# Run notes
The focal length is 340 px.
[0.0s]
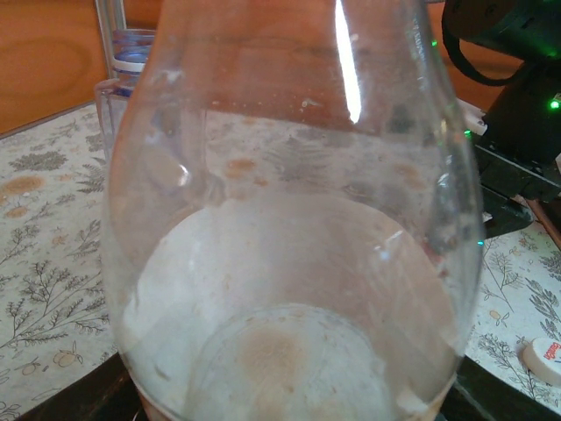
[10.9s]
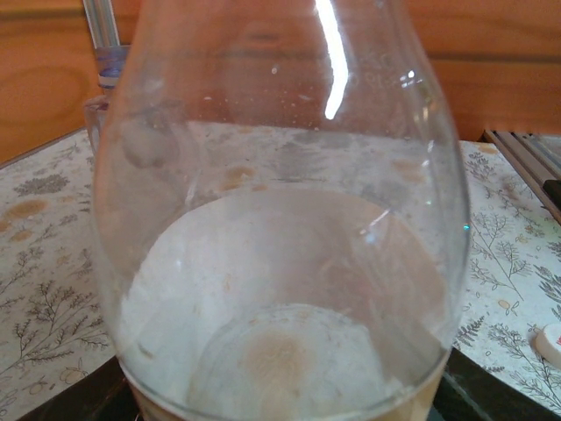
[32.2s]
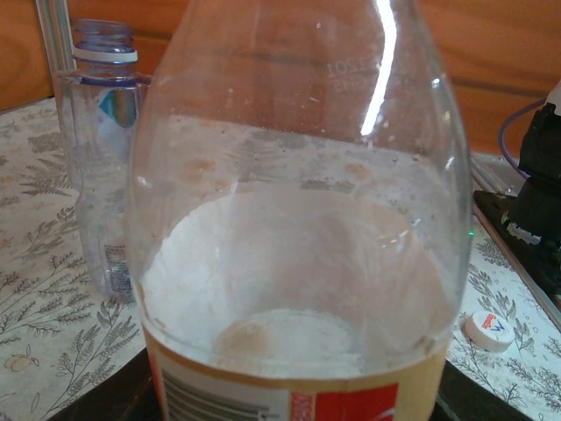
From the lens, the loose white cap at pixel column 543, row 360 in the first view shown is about 23.0 cm away.
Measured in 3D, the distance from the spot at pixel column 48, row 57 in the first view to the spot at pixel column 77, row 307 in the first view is 51.9 cm.
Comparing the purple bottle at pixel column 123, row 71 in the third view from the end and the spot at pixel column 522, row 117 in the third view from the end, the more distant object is the spot at pixel column 522, row 117 in the third view from the end.
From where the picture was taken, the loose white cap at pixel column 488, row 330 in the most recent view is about 26.0 cm away.
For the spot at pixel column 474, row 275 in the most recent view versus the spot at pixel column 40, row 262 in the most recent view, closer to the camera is the spot at pixel column 40, row 262 in the most recent view.
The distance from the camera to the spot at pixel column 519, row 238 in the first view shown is 37.1 cm.
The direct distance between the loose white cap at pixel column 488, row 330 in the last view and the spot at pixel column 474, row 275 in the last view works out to 8.6 cm.
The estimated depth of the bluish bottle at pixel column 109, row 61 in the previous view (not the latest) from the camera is 17.8 cm.
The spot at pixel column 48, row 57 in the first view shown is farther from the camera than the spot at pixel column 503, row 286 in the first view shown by 26.5 cm.
